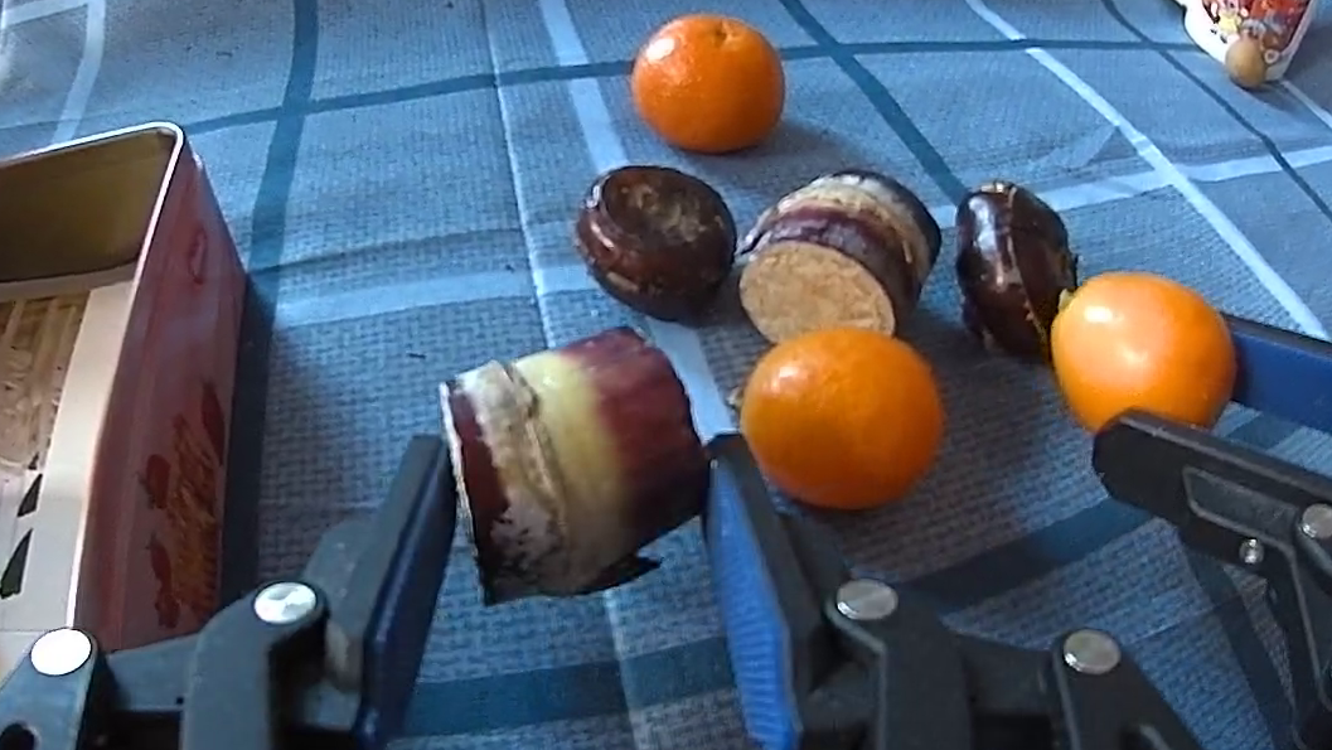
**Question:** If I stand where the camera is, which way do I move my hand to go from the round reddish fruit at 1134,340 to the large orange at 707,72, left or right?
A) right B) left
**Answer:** B) left

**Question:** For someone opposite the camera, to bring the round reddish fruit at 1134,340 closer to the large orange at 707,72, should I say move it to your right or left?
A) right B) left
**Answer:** A) right

